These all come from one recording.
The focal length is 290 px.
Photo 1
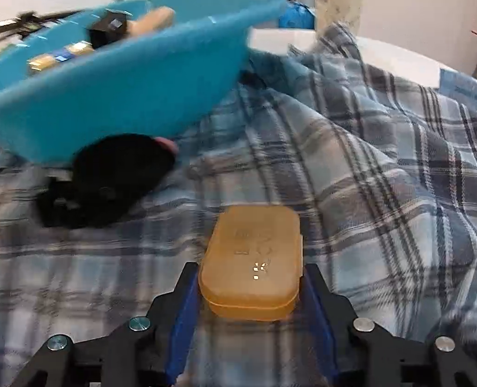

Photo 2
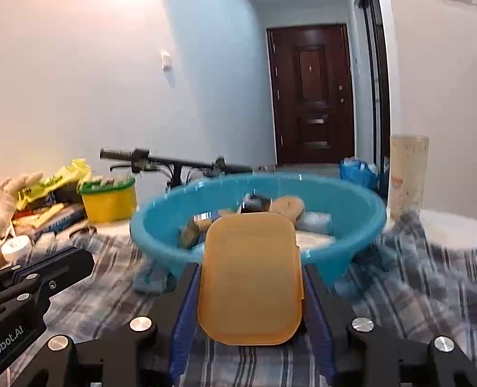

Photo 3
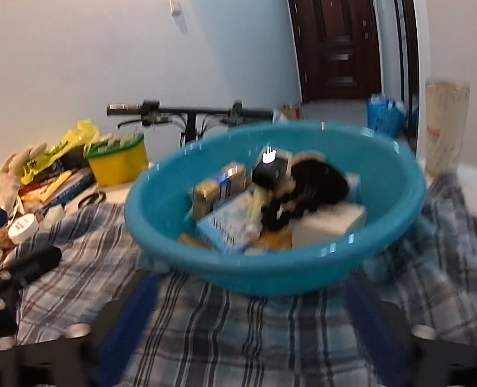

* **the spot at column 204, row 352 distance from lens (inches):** 9.0
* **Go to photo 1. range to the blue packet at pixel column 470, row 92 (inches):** 8.6
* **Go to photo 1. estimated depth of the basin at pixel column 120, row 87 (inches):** 5.5
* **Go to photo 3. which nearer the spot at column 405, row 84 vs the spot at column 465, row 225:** spot at column 465, row 225
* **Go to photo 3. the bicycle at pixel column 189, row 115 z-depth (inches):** 31.1
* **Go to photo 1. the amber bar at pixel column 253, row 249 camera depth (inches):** 4.7
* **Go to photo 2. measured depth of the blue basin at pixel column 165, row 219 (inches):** 17.5
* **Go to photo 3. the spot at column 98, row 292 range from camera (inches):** 12.1
